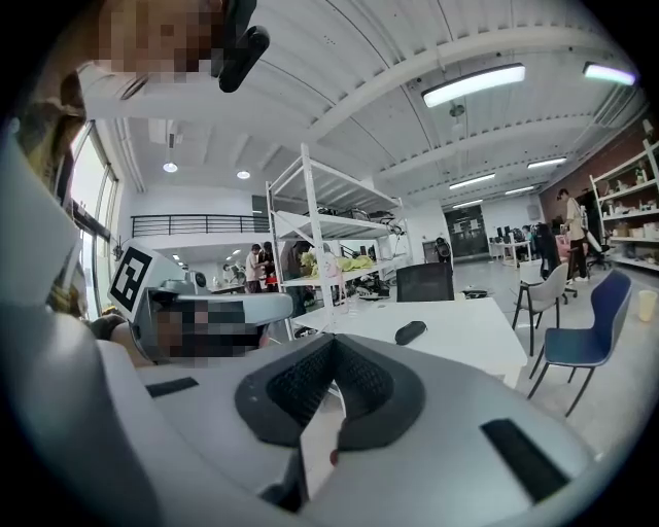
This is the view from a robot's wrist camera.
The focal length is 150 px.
Of the point at [371, 266] and the point at [445, 146], which sits deeper in the scene?
Of the point at [371, 266] and the point at [445, 146], the one sitting further away is the point at [445, 146].

What is the distance between the camera and the point at [420, 185]?
Looking through the camera, the point at [420, 185] is about 3.85m away.

Say how far the point at [371, 266] is from the point at [445, 146].
Straight-line distance, the point at [371, 266] to the point at [445, 146]: 2.83m.

I'd like the distance from the camera to the point at [338, 137].
The distance between the camera and the point at [338, 137] comes out to 1.95m.

I need to know if the point at [193, 225] is closer than 9m to the camera.
Yes.

